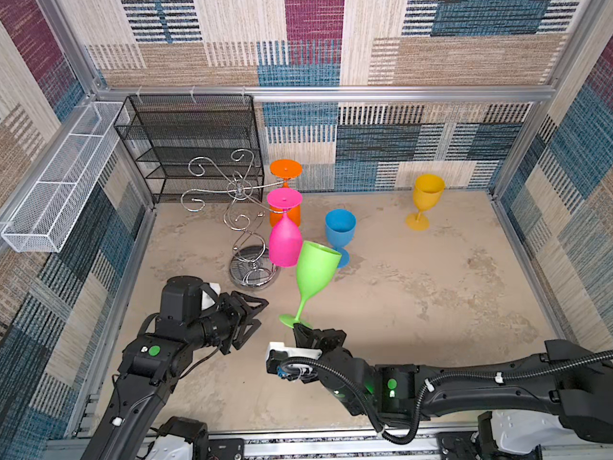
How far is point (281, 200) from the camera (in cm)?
77.4
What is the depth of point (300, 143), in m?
1.132
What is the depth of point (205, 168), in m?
0.808
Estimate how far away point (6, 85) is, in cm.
68.7
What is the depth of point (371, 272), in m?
1.048
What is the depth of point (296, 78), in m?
0.963
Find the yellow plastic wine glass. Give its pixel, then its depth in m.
(427, 192), 1.024 m
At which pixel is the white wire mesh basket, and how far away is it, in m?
(43, 223), 0.709 m
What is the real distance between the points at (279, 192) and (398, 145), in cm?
53.2
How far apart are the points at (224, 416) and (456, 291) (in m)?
0.672
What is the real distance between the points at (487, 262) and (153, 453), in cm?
95.2
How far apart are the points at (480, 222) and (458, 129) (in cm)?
30.4
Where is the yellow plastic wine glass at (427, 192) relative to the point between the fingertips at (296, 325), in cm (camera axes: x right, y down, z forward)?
35.8, -29.7, 29.7
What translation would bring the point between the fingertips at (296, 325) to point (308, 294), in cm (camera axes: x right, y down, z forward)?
2.5, -6.0, 1.2
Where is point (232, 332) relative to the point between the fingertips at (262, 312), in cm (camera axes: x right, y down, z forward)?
-4.2, 1.6, -9.4
